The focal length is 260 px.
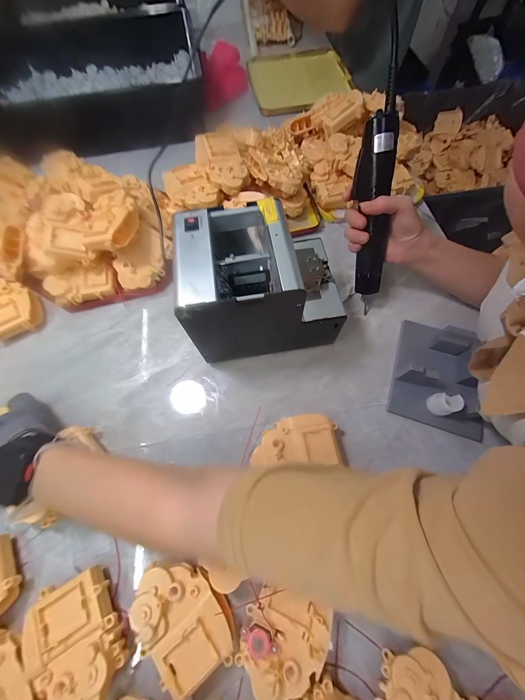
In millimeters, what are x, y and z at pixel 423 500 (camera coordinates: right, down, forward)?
(79, 73, 124)

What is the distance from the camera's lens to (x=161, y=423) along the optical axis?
1.101ft

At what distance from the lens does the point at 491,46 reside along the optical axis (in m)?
1.399

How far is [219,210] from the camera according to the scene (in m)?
0.283

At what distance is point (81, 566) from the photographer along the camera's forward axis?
0.278 meters

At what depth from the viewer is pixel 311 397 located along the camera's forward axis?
13.41 inches

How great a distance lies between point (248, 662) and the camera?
22.3 cm

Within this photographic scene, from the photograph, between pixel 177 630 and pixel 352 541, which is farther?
pixel 177 630

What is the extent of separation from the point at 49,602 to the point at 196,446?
0.186 m

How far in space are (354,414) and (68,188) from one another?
0.529m

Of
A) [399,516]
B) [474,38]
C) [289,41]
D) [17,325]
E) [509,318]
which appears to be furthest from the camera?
[474,38]

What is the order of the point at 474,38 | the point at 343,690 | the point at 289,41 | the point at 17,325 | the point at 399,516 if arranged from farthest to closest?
the point at 474,38
the point at 289,41
the point at 17,325
the point at 343,690
the point at 399,516

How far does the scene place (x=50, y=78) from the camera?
0.643 metres

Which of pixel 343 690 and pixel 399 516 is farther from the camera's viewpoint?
pixel 343 690

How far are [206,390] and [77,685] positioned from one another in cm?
27.7

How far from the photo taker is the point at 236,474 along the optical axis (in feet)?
0.606

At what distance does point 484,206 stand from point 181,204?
0.742 m

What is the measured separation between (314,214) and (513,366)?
393 mm

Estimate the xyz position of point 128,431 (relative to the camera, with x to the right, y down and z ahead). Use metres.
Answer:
(-0.175, 0.107, 0.333)

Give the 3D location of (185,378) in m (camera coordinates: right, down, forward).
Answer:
(-0.108, 0.040, 0.357)

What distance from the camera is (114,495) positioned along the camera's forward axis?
0.182 meters

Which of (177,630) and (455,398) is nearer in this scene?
(177,630)

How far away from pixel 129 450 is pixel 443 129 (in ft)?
3.796
